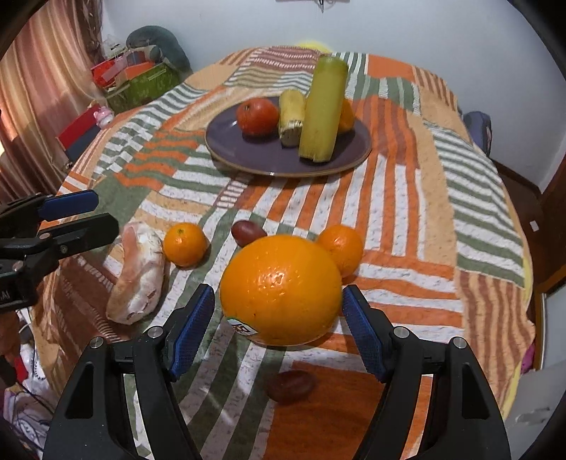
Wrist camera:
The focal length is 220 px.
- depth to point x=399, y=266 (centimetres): 15.0
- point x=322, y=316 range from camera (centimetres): 9.9
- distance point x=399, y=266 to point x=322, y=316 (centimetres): 9.1
